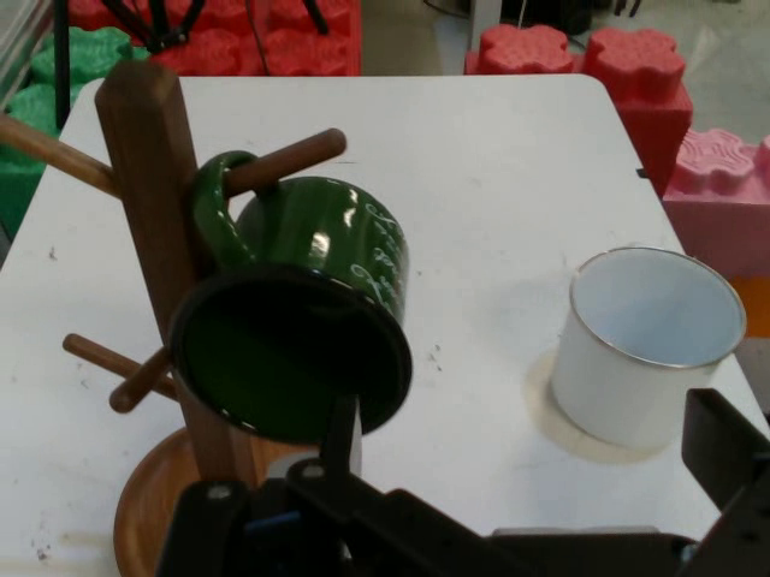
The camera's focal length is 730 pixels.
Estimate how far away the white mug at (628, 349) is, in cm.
49.8
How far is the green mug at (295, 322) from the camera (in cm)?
29.6
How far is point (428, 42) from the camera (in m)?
2.064
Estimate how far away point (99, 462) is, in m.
0.503
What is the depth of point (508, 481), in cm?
49.4
